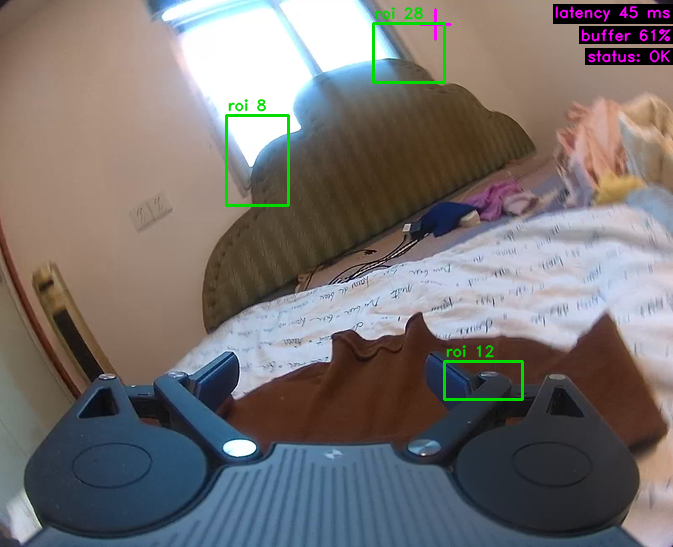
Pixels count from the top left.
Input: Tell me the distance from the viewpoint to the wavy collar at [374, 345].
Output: 427 mm
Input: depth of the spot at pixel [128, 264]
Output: 1034 mm
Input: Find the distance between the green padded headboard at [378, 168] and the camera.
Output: 1285 mm
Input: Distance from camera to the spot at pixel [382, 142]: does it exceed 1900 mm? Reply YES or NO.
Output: NO
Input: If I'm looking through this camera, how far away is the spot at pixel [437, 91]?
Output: 1362 mm
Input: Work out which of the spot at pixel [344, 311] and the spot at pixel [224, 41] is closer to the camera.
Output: the spot at pixel [344, 311]
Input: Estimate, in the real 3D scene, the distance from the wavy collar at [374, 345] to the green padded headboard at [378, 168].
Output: 1043 mm
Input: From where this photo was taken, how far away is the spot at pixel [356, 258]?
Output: 1162 mm
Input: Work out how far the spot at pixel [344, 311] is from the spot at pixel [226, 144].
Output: 956 mm
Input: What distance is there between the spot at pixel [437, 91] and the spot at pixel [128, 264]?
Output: 1658 mm
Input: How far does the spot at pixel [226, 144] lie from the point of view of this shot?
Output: 1140 mm
